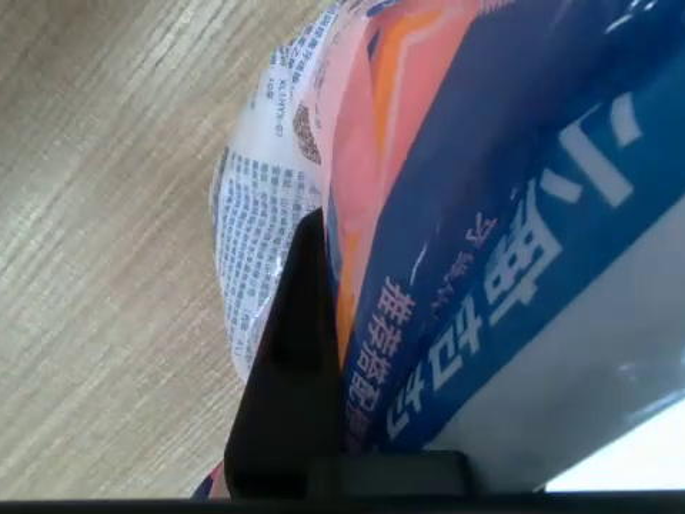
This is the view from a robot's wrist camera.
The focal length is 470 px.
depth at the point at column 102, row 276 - 161 mm
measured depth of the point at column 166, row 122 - 150 mm
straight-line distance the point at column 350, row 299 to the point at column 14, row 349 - 150 mm
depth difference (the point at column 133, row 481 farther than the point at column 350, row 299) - 109 mm
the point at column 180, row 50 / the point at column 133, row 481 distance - 169 mm
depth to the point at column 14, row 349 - 163 mm
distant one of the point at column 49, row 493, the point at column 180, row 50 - the point at column 49, row 493
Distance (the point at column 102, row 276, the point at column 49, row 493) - 103 mm
